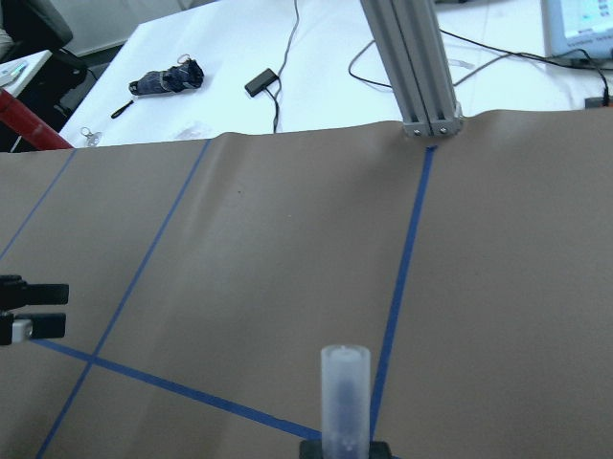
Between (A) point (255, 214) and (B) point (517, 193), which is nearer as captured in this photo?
(B) point (517, 193)

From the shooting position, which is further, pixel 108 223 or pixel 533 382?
pixel 108 223

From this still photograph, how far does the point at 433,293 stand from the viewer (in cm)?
44.8

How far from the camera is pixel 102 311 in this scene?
64.7 cm

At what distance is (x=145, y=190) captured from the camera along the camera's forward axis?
0.777 metres

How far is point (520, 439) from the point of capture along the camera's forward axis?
0.350 meters

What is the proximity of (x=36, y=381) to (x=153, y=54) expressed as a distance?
105.5cm

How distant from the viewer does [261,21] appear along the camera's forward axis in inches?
46.19

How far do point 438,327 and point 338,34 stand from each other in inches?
30.20

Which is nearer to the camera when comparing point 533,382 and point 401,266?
point 533,382

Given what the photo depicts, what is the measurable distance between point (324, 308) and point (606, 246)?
0.280 meters

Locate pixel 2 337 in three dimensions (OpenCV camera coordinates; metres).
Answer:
(-0.248, 0.089, 0.358)

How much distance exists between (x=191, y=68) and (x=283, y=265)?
2.451ft

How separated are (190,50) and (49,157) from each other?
0.498 metres

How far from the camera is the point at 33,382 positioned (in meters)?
0.626

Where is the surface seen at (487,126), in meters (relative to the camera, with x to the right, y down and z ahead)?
(0.217, -0.122, 0.531)

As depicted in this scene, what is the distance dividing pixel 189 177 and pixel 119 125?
58.1 cm

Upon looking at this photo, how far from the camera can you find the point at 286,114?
2.962 feet

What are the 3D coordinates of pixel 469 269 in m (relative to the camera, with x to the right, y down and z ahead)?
(0.165, 0.042, 0.446)

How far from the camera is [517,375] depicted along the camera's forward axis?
376 millimetres

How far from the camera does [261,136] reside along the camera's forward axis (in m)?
0.717

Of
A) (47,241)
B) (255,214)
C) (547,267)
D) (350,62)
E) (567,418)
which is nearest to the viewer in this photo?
(567,418)

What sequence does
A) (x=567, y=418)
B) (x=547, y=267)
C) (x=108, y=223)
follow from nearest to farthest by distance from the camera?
(x=567, y=418) → (x=547, y=267) → (x=108, y=223)
